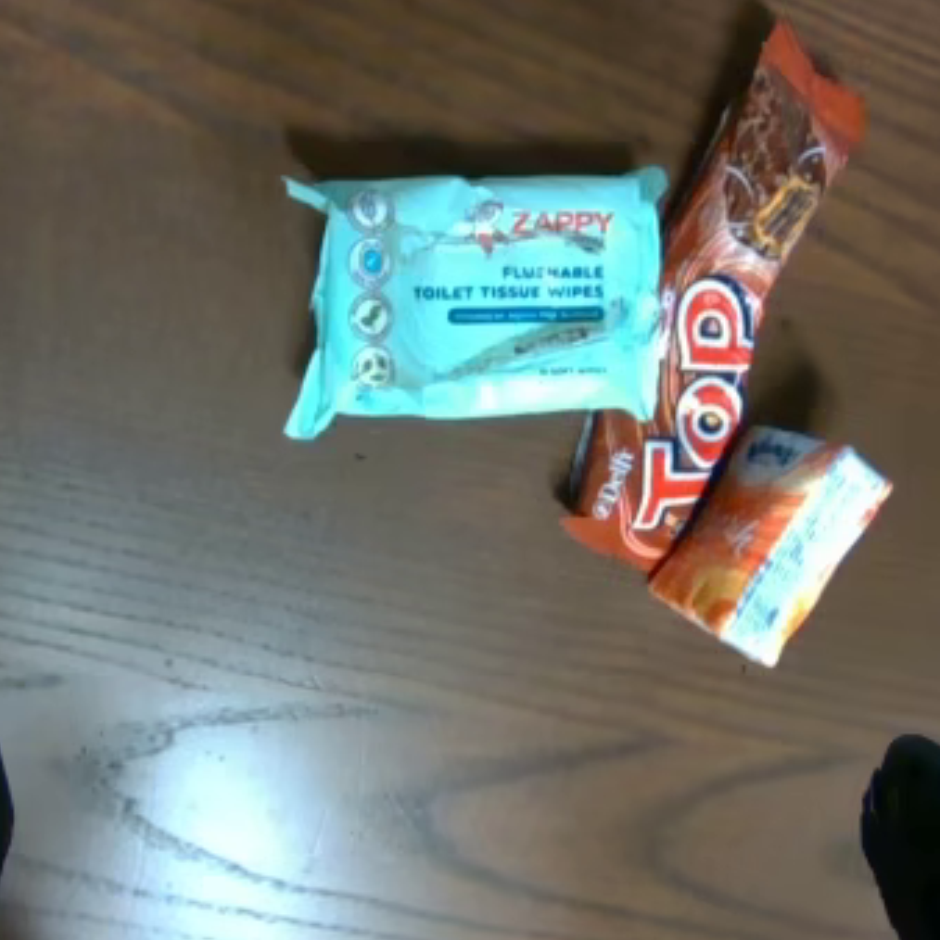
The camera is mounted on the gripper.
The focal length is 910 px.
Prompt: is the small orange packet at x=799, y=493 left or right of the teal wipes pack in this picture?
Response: right

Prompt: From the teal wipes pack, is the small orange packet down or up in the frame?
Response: down

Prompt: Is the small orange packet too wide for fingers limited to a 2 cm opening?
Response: Yes

